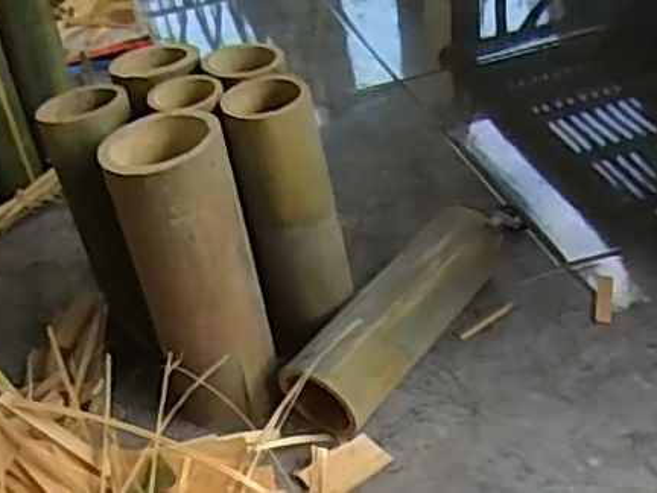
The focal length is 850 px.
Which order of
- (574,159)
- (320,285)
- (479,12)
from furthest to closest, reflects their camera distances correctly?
(479,12)
(574,159)
(320,285)

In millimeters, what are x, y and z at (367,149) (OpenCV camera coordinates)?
(54, -135, 1185)

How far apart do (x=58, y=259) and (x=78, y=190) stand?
0.28 meters

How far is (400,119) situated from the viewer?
125.6 centimetres

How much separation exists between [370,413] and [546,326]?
0.692ft

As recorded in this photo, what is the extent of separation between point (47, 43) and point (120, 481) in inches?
24.68

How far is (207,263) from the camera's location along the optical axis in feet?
2.28

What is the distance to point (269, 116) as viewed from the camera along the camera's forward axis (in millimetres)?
695

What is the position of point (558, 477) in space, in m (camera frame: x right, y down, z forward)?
(0.193, 0.193, 0.714)

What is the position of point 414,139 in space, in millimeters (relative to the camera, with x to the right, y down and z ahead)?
(121, -151, 1195)

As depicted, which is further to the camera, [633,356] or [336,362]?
[633,356]

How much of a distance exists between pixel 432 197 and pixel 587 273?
0.23 meters

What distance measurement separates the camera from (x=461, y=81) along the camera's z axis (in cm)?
211.9

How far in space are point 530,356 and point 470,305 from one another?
0.267 ft

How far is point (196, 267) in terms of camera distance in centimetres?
68.8

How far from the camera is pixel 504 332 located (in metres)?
0.85

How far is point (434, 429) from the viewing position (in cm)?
76.9

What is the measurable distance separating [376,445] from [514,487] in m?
0.12

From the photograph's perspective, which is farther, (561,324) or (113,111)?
(561,324)

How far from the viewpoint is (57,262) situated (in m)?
1.04

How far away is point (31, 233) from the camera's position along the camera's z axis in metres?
1.08

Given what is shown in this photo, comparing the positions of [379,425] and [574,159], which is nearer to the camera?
[379,425]

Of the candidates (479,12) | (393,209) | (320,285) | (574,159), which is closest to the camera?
(320,285)
